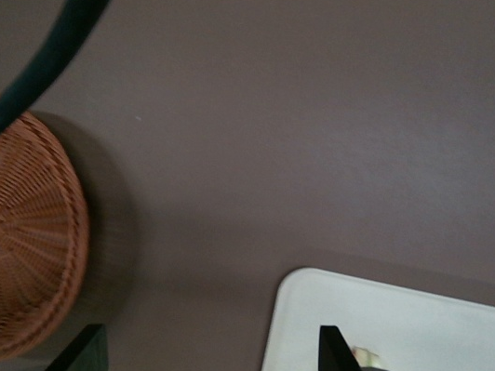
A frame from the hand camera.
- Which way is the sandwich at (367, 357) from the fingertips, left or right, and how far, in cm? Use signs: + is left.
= -14.4
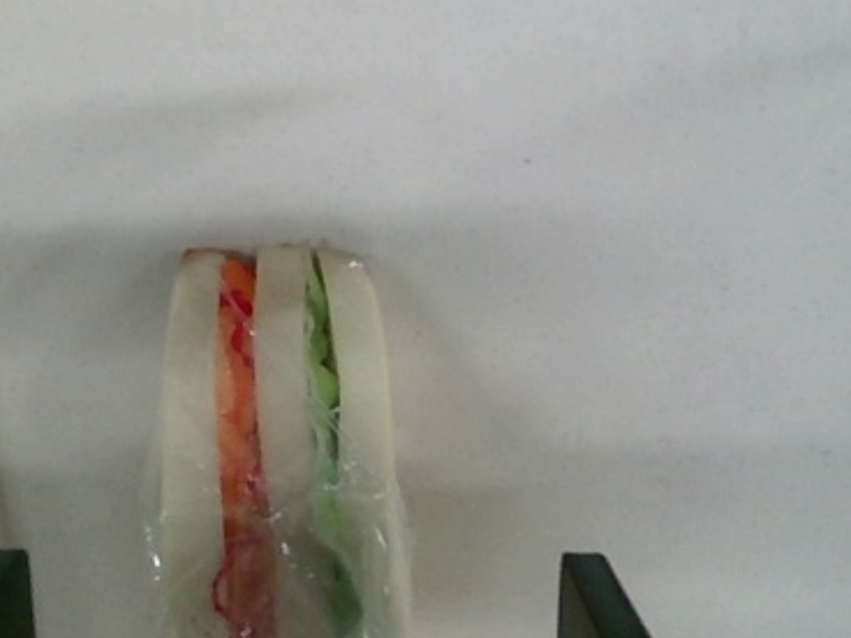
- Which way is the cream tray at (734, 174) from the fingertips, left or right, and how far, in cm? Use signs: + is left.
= -9.8
